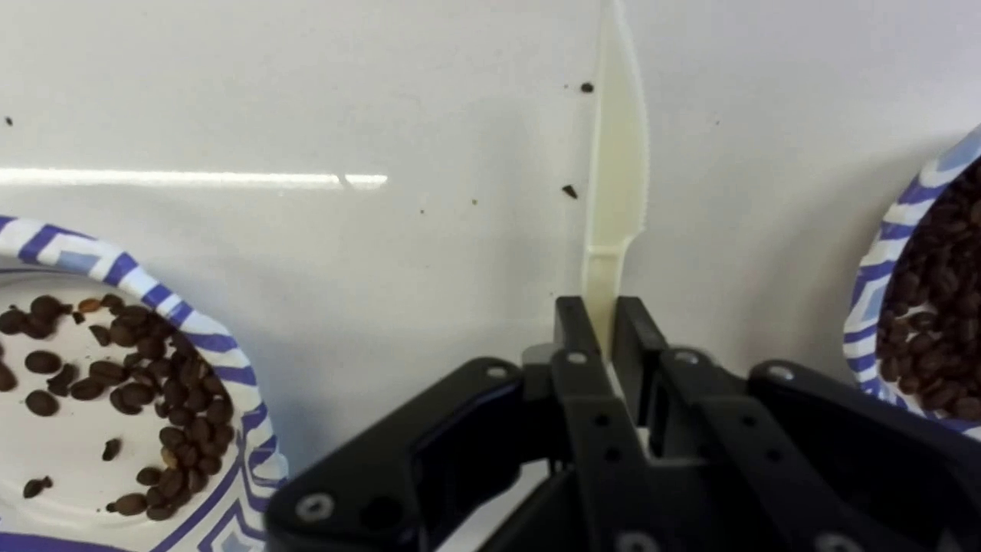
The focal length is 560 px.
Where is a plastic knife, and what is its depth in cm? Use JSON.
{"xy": [618, 161], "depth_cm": 15.5}
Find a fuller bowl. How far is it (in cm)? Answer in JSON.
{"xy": [877, 284], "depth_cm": 17.3}
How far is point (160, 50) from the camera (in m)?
0.171
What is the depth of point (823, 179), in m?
0.202
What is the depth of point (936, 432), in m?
0.101
